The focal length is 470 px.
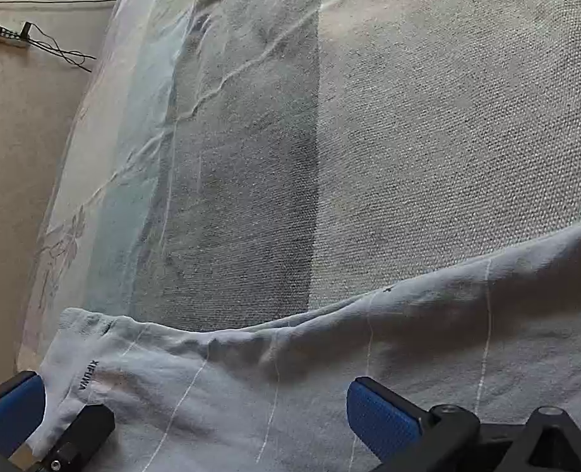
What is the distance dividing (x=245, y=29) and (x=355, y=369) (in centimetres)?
29.2

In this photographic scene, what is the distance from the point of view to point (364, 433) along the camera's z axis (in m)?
0.122

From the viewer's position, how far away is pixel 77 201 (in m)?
0.716

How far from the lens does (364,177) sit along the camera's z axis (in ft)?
0.688

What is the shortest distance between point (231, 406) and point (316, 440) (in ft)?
0.192

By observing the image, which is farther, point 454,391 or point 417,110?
point 417,110

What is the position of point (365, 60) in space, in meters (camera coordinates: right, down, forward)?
(0.041, -0.089, 0.227)

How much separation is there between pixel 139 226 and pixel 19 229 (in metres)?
1.213

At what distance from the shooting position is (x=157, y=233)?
1.278 ft

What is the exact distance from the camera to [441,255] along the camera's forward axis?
0.167m

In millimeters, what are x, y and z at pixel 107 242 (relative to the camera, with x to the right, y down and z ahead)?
(-206, 6, 504)

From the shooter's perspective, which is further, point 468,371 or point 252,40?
point 252,40

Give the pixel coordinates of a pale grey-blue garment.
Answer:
(436,361)

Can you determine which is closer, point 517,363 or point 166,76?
point 517,363

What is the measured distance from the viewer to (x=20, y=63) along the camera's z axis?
1.463 metres

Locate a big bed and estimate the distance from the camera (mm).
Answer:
[436,76], 190 mm

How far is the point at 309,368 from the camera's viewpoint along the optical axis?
196mm

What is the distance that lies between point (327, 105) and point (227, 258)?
109 millimetres

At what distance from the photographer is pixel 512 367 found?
0.129 m
